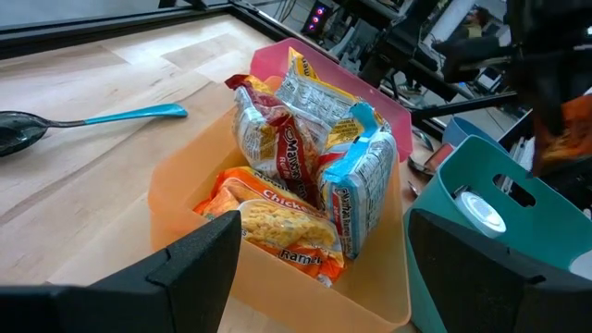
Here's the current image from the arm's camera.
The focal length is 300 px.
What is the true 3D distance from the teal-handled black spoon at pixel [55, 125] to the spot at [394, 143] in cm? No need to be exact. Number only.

28

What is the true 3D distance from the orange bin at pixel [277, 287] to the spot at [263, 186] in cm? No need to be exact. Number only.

8

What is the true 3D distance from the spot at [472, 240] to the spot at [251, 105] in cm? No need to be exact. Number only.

22

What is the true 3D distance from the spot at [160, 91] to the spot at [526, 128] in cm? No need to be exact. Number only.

75

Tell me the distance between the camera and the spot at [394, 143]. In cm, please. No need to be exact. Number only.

25

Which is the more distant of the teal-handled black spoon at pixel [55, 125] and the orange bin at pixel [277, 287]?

teal-handled black spoon

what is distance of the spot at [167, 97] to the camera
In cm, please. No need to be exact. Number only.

35

